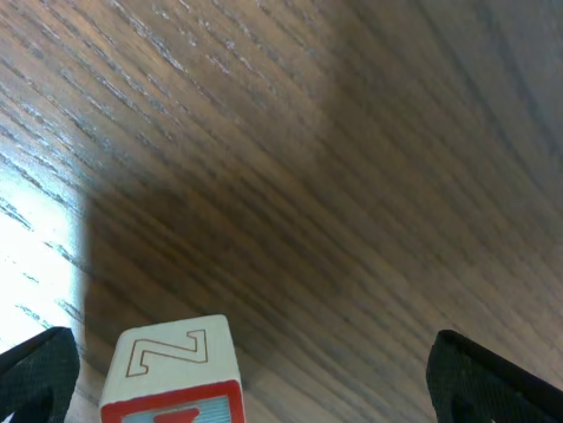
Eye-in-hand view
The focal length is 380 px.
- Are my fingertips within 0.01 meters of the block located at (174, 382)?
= No
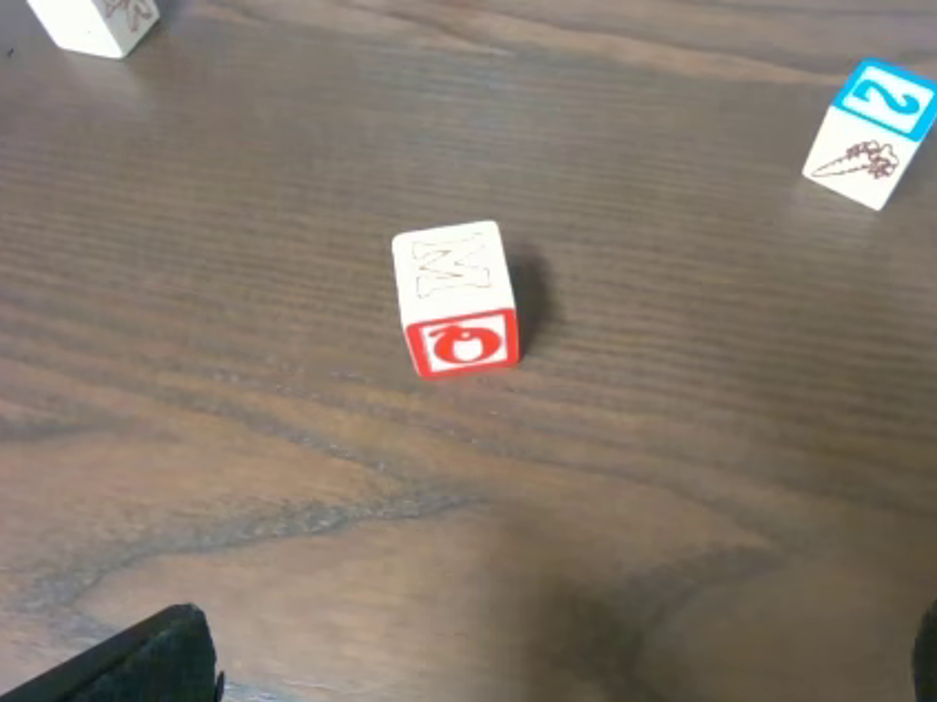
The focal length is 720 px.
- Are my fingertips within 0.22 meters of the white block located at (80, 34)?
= No
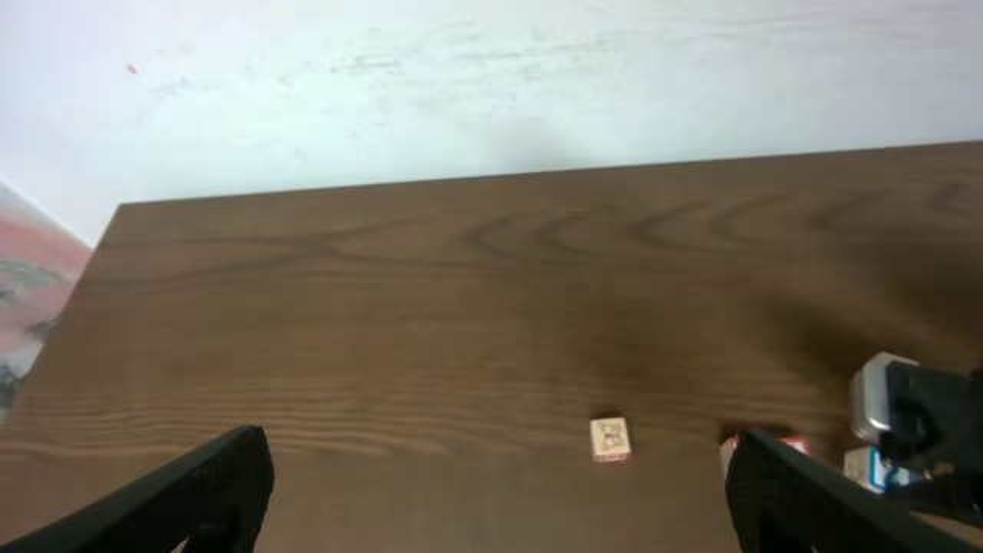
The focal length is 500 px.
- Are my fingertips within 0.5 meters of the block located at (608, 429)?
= Yes
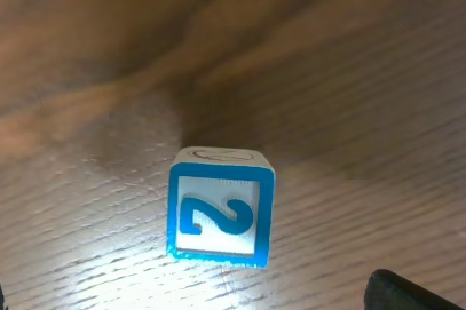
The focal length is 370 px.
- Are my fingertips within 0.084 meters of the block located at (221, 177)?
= Yes
